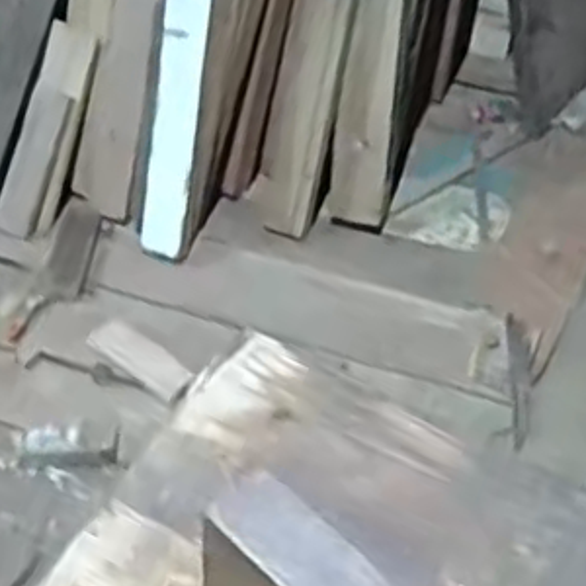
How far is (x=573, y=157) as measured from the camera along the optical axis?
7.004 feet

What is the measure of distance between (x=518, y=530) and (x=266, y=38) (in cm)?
141.3

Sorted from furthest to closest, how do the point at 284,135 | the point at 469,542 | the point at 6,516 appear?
the point at 284,135, the point at 6,516, the point at 469,542

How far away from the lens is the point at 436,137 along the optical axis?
2215 millimetres

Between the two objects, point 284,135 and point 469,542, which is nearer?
point 469,542

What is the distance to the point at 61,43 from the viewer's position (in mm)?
2023

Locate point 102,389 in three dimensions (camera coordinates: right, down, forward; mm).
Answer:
(-306, 155, 1757)

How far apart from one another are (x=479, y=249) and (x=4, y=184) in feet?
2.952

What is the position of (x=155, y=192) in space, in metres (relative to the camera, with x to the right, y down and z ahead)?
(-0.251, -0.183, 1.996)

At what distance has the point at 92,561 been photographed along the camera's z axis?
2.139ft

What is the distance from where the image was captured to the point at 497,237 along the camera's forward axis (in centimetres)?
206.3

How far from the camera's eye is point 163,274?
1.979m

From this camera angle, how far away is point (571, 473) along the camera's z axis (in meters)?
1.635

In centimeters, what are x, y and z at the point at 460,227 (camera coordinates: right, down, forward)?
(31.1, -12.2, 208.8)

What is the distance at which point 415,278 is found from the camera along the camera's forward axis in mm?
2087

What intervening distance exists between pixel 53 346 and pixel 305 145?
591mm

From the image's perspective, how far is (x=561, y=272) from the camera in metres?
1.967

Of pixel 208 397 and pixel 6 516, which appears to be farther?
pixel 6 516

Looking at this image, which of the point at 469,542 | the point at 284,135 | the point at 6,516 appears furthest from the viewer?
the point at 284,135

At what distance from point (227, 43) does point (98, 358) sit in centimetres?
58.2

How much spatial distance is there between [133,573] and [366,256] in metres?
1.475

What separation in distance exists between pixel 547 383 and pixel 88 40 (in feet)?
3.295
